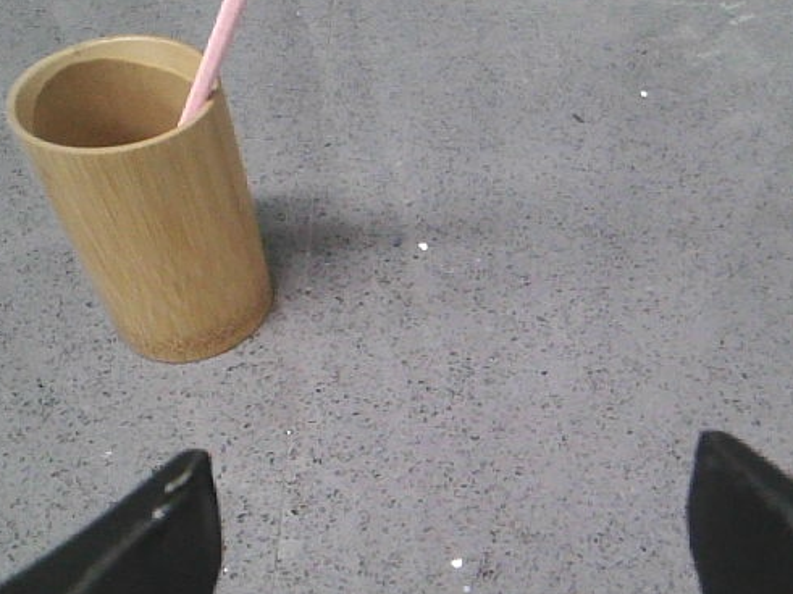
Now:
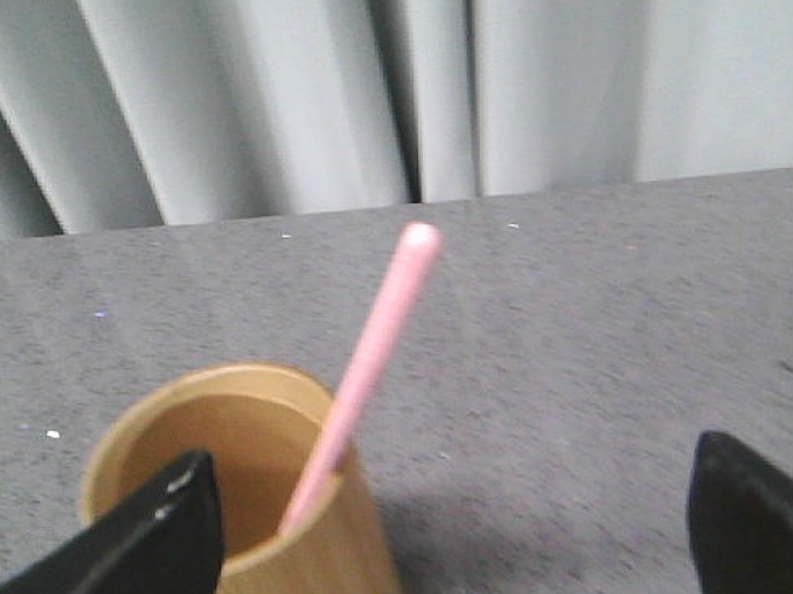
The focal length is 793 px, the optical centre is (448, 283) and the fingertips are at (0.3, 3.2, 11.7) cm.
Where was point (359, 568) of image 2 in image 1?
[228, 185]
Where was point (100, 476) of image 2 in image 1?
[18, 105]
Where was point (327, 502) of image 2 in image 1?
[204, 115]
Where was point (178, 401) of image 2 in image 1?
[78, 61]
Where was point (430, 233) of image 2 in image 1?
out of view
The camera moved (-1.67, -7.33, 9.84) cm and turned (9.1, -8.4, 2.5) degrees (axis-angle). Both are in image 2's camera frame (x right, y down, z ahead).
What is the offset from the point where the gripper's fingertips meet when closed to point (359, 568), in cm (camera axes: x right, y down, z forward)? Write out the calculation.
Match in image 1: (228, 185)
Lens distortion: small
Corrected for the turn = (228, 185) rotated by (-9.1, 8.4, -2.5) degrees = (349, 319)
Shift in y = 319 - 568 = -249 px
Pixels from centre = 319 - 283 = 36 px
Depth = (focal length * move down - pixels from centre * move ahead) / shift = (793 * (-7.33) - 36 * 9.84) / (-249) = (-5812.69 - 354.24) / (-249) = -6166.93 / (-249) = 24.8 cm
Right of the camera = (x - centre x) * depth / focal length = (359 - 448) * 24.8 / 793 = -2.8 cm
Down from the camera = (y - centre y) * depth / focal length = (568 - 283) * 24.8 / 793 = 8.9 cm
From the fingertips = (right, down, depth) - fingertips = (-2.8, 8.9, 24.8) - (0.3, 3.2, 11.7) = (-3.1, 5.7, 13.1) cm
Between the fingers? no
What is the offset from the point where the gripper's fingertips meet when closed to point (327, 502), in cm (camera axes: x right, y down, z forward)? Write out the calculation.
Match in image 1: (204, 115)
Lens distortion: small
Corrected for the turn = (204, 115) rotated by (-9.1, 8.4, -2.5) degrees = (326, 255)
Shift in y = 255 - 502 = -247 px
Pixels from centre = 255 - 283 = -28 px
Depth = (focal length * move down - pixels from centre * move ahead) / shift = (793 * (-7.33) - (-28) * 9.84) / (-247) = (-5812.69 - (-275.52)) / (-247) = -5537.17 / (-247) = 22.4 cm
Right of the camera = (x - centre x) * depth / focal length = (327 - 448) * 22.4 / 793 = -3.4 cm
Down from the camera = (y - centre y) * depth / focal length = (502 - 283) * 22.4 / 793 = 6.2 cm
From the fingertips = (right, down, depth) - fingertips = (-3.4, 6.2, 22.4) - (0.3, 3.2, 11.7) = (-3.7, 3.0, 10.7) cm
Between the fingers? no
